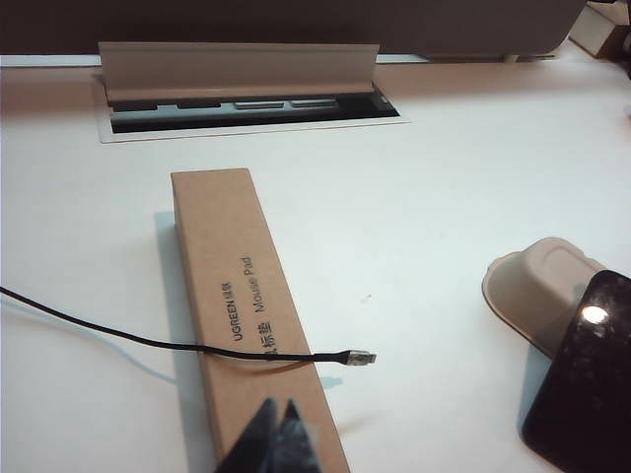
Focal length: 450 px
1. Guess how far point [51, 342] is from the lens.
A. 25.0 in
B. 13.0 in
B
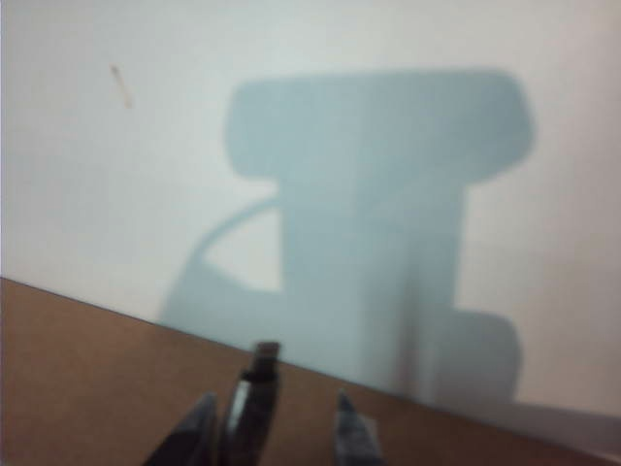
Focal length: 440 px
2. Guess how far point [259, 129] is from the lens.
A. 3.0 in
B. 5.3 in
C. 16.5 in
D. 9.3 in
B
